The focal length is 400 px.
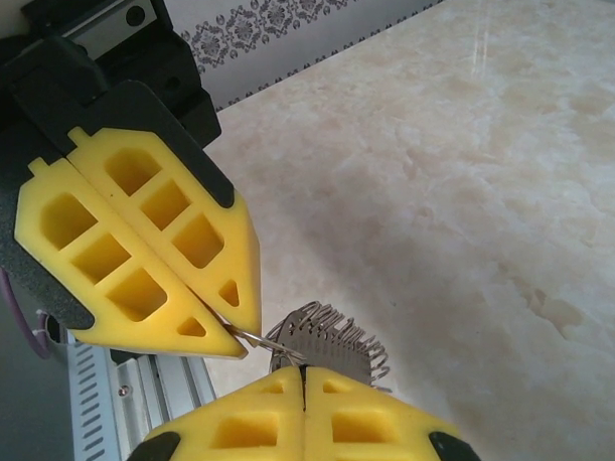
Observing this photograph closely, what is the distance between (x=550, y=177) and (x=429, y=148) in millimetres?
130

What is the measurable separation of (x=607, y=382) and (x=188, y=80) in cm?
33.2

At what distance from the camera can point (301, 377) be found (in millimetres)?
83

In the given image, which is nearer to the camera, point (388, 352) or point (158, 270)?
point (158, 270)

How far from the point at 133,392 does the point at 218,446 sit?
0.344 meters

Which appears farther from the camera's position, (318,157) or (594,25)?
(594,25)

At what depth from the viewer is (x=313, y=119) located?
0.559 meters

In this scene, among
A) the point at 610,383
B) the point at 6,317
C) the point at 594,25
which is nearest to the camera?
the point at 610,383

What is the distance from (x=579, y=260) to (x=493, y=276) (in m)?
0.072

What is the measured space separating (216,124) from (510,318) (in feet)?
0.931

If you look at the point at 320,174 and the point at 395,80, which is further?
the point at 395,80

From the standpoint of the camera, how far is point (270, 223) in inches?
17.76

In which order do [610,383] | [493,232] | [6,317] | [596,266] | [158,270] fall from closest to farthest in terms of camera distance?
1. [158,270]
2. [610,383]
3. [596,266]
4. [493,232]
5. [6,317]

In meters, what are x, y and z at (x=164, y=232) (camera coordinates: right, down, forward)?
(-0.034, 0.000, 0.094)

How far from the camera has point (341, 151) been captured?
1.648 ft

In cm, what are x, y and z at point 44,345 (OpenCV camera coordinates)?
(-27.5, 12.1, 40.6)

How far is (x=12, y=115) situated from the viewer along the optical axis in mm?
94

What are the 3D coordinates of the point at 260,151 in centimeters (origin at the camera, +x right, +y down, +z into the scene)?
(-6.4, -10.8, 54.2)

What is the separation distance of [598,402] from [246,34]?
64.9cm

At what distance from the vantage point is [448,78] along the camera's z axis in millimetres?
549

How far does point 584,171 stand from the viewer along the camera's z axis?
1.302 feet

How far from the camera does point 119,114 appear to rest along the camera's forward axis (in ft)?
0.310

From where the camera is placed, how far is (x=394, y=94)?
553 mm
